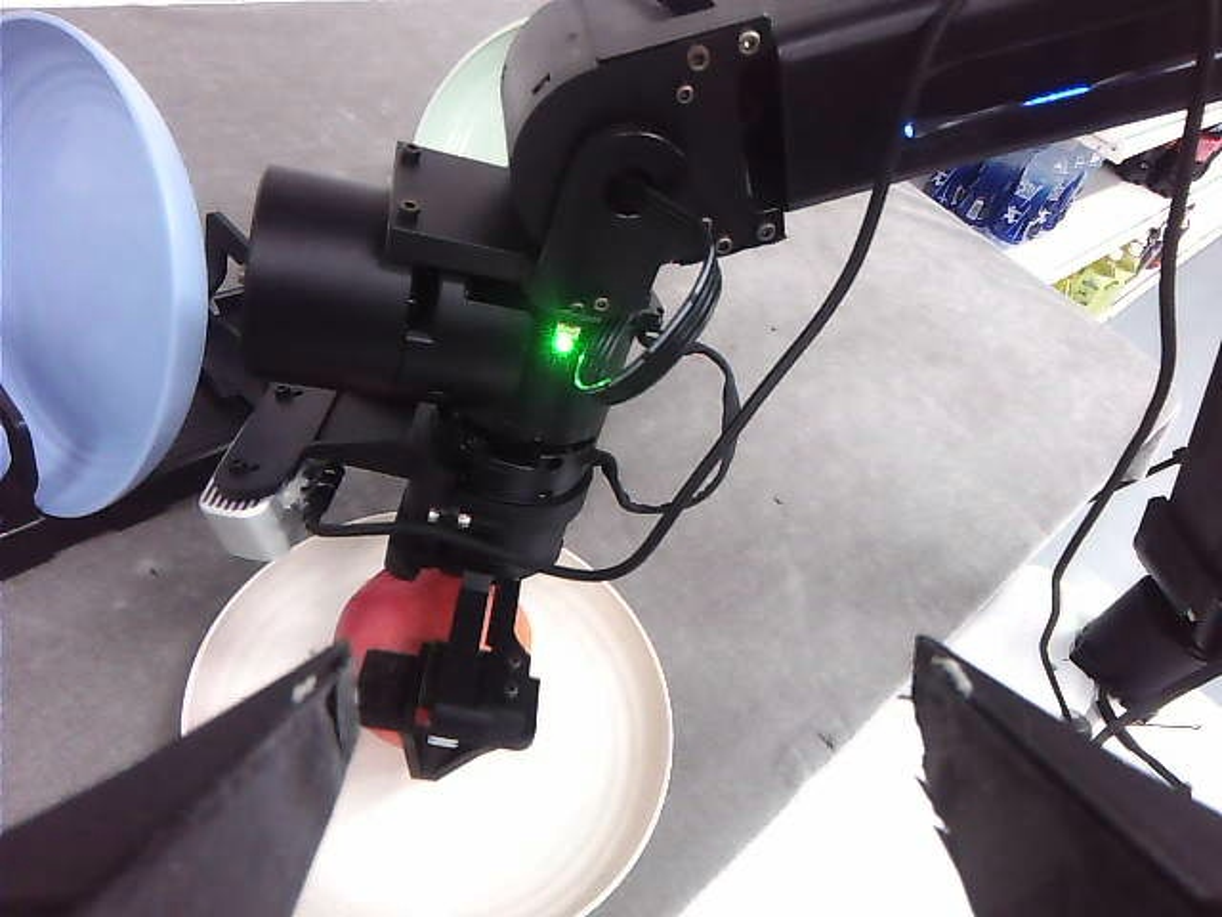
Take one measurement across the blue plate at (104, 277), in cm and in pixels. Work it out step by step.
Actual size ≈ 17.5 cm
Edge pixels: (104, 48), (104, 507)
Size in the image = 507 - 48 = 459 px
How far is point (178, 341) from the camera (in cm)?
31.4
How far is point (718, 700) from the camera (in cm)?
44.4
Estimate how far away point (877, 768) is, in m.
0.450
